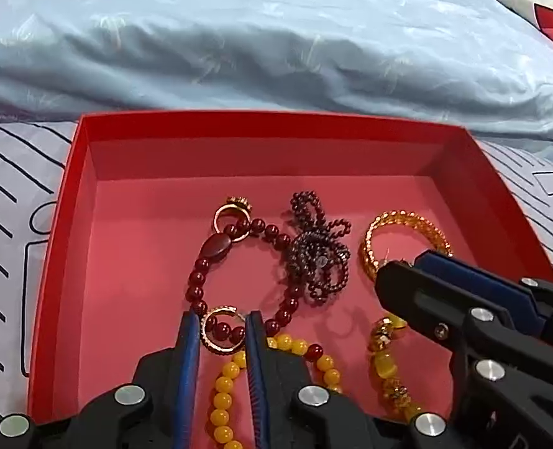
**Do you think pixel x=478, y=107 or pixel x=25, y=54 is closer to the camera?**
Pixel x=25, y=54

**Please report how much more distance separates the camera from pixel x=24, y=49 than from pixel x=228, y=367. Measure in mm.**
98mm

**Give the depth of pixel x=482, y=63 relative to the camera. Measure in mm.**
384mm

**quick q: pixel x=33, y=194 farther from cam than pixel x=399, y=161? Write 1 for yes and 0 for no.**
0

